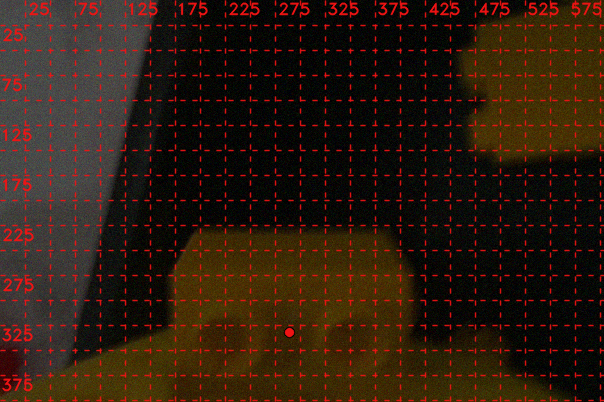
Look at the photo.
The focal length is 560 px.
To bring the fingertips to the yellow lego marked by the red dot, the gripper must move 0.000 metres right, 0.020 metres up and 0.014 metres back.
